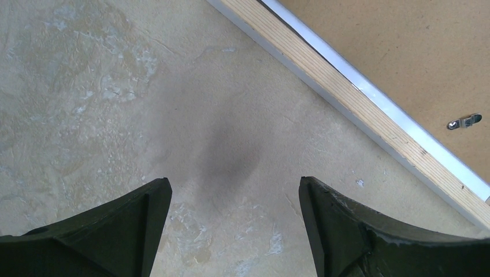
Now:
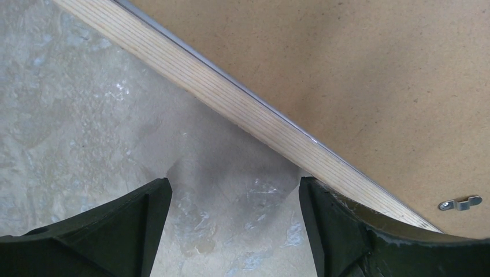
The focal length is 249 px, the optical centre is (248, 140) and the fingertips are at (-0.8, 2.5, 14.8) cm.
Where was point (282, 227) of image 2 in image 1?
[266, 237]
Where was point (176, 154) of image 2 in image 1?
[181, 179]
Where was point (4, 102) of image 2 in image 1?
[50, 140]
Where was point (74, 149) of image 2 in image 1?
[100, 176]
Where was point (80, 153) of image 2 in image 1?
[104, 179]
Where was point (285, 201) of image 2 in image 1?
[267, 214]
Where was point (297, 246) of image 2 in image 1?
[279, 253]
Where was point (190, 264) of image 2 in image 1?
[189, 273]
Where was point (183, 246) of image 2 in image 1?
[184, 256]
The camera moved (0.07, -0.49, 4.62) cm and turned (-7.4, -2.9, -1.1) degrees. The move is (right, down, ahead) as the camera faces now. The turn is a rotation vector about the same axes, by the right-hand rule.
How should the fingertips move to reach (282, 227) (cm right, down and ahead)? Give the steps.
Match in image 1: (266, 237)
Lens distortion: small
With the camera's turn undone = (266, 237) rotated by (7.4, 2.9, 1.1) degrees = (276, 202)
Parallax in y = 202 - 227 = -25 px
Pixels from centre = 202 - 140 = 62 px
Depth = (focal length * move down - pixels from centre * move ahead) / parallax = (249 * (-0.49) - 62 * 4.62) / (-25) = (-122.01 - 286.44) / (-25) = -408.45 / (-25) = 16.3 cm
Right of the camera = (x - centre x) * depth / focal length = (282 - 248) * 16.3 / 249 = 2.2 cm
Down from the camera = (y - centre y) * depth / focal length = (227 - 140) * 16.3 / 249 = 5.7 cm
Offset = (right, down, depth) - fingertips = (2.2, 5.7, 16.3) - (-0.8, 2.5, 14.8) = (3.0, 3.2, 1.5) cm
Between the fingers? no
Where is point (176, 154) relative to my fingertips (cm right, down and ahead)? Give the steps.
Match in image 1: (181, 179)
Lens distortion: small
With the camera's turn undone = (181, 179) rotated by (7.4, 2.9, 1.1) degrees = (195, 145)
Parallax in x = 195 - 176 = 19 px
Pixels from centre = 195 - 248 = -53 px
Depth = (focal length * move right - pixels from centre * move ahead) / parallax = (249 * 0.07 - (-53) * 4.62) / 19 = (17.43 - (-244.86)) / 19 = 262.29 / 19 = 13.8 cm
Right of the camera = (x - centre x) * depth / focal length = (176 - 248) * 13.8 / 249 = -4.0 cm
Down from the camera = (y - centre y) * depth / focal length = (154 - 140) * 13.8 / 249 = 0.8 cm
Offset = (right, down, depth) - fingertips = (-4.0, 0.8, 13.8) - (-0.8, 2.5, 14.8) = (-3.2, -1.7, -1.0) cm
Between the fingers? no
